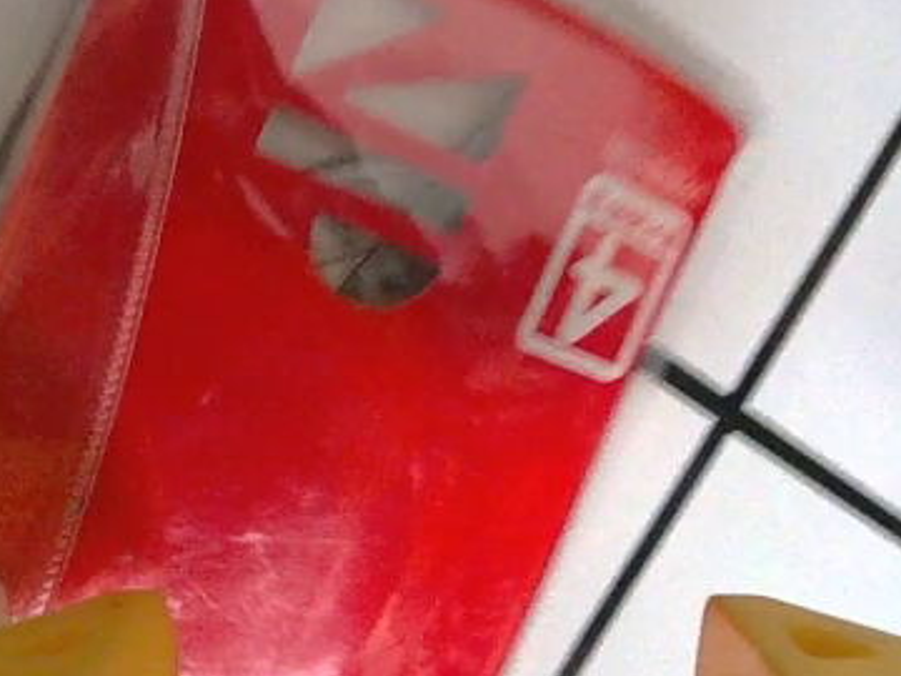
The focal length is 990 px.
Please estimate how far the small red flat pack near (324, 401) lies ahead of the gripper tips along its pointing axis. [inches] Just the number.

0.8

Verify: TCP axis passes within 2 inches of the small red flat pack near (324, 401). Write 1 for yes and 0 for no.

1

